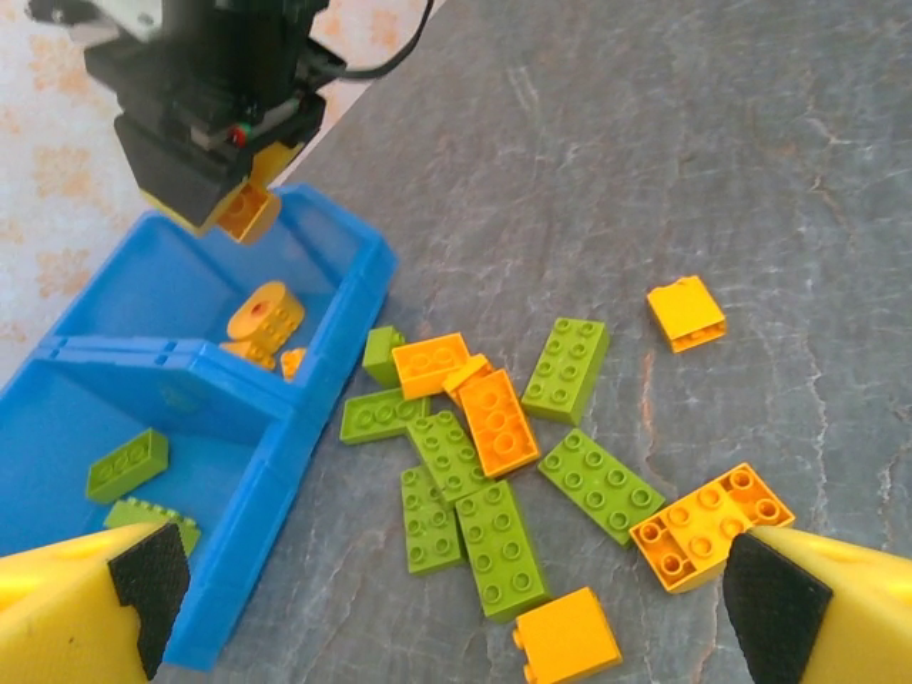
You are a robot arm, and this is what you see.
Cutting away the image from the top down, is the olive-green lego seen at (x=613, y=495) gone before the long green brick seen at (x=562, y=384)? no
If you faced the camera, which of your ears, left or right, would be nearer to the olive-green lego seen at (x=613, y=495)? left
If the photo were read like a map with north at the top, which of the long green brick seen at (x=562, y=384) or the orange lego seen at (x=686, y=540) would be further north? the long green brick
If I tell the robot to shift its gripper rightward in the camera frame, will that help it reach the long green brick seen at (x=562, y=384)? yes
